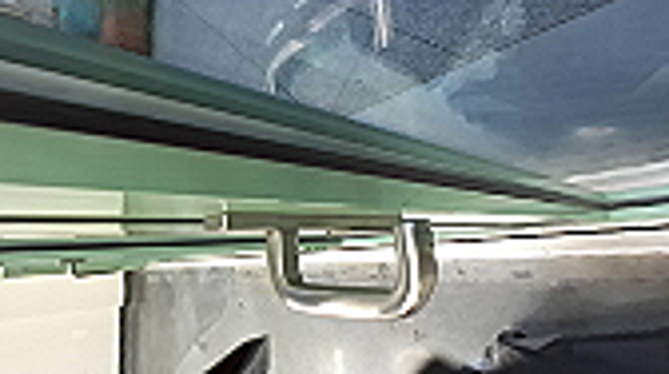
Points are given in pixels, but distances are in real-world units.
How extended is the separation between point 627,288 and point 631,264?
62 mm

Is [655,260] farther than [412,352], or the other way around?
[412,352]

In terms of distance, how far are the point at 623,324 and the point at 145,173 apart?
1.171 meters

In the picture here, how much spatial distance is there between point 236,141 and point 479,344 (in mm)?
1245

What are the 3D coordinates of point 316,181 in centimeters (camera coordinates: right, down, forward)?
(-1.1, -0.4, 23.3)

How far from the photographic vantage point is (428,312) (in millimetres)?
1334

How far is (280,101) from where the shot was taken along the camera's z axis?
0.724 ft

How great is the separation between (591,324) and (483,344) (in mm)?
326

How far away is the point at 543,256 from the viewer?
1065mm

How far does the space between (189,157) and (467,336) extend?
1.277m

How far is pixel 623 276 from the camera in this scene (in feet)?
3.029

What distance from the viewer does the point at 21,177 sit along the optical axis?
0.132m

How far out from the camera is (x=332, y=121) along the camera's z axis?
25.0 cm

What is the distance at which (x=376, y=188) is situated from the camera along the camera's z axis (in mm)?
278

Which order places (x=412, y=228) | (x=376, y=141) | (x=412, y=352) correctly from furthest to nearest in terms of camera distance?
(x=412, y=352), (x=376, y=141), (x=412, y=228)

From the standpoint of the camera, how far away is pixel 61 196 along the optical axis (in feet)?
0.529

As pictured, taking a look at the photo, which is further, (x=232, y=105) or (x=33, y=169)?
(x=232, y=105)

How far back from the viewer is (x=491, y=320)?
45.83 inches

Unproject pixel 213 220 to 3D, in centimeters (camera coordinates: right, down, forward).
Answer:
(-8.3, 2.3, 24.8)

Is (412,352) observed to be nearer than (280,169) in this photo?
No

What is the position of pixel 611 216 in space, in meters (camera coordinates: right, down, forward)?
(0.578, 0.063, 0.748)

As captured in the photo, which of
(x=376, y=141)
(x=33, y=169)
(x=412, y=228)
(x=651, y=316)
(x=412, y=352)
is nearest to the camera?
(x=33, y=169)

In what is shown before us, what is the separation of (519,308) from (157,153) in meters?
1.205
